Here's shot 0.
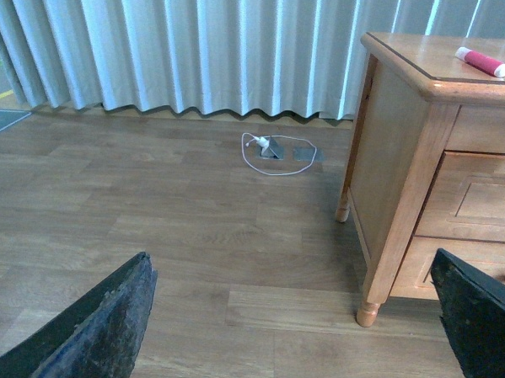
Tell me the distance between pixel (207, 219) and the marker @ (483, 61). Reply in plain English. Roughly 0.771 m in a straight line.
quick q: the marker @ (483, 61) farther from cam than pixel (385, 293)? no
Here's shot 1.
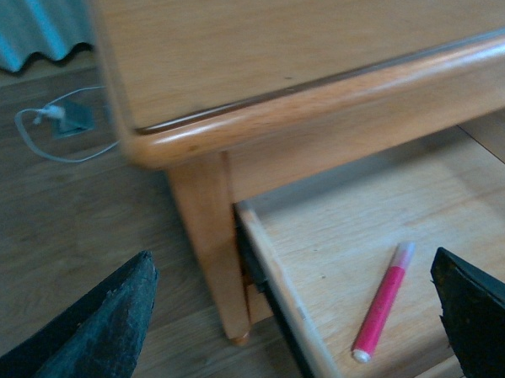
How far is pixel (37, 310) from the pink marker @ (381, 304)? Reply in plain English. About 0.668 m apart.
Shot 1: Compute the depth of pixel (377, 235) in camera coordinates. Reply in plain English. Roughly 0.373 m.
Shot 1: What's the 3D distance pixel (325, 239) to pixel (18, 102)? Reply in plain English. roughly 1.188 m
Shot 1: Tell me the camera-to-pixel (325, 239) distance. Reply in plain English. 0.372 m or so.
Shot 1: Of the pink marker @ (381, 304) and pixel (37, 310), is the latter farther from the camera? yes
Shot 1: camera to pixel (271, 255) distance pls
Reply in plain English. 0.279 m from the camera.
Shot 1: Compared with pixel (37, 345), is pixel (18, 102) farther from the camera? yes
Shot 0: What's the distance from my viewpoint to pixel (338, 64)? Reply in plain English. The camera is 1.535 m from pixel (338, 64).
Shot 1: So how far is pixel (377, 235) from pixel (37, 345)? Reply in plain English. roughly 0.360 m
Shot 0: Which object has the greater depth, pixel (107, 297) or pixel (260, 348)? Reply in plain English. pixel (260, 348)
